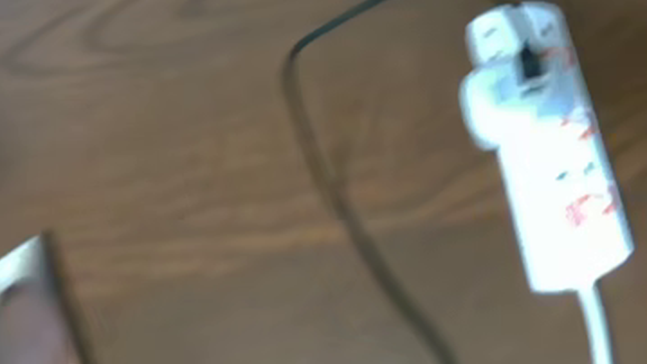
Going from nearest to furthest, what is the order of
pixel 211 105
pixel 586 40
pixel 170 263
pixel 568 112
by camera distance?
1. pixel 568 112
2. pixel 586 40
3. pixel 170 263
4. pixel 211 105

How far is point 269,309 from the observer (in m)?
0.444

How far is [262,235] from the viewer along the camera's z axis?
46.4cm

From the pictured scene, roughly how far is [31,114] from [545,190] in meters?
0.467

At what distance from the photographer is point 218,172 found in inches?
19.48

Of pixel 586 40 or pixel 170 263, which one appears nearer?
pixel 586 40

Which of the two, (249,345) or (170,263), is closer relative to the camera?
(249,345)

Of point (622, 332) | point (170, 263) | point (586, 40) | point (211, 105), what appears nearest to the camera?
point (622, 332)

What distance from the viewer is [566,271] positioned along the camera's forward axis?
353mm

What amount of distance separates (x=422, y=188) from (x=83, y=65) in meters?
0.346

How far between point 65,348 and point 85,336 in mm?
19

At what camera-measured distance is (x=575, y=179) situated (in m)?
0.367

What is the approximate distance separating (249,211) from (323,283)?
0.087 m

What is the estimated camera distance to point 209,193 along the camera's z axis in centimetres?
49.1

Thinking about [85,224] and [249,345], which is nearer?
[249,345]

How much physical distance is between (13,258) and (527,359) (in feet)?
1.397

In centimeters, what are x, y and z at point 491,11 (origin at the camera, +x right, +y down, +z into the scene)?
(12.5, -12.6, 42.3)

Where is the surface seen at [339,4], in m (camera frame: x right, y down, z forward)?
(0.016, -0.151, 0.504)

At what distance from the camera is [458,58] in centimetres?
45.1

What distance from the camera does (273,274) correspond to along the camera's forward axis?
0.451 metres

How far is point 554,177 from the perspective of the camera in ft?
1.219

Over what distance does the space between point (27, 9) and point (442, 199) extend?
463 mm

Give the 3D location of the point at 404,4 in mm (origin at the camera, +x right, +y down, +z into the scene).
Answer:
(68, -147, 482)
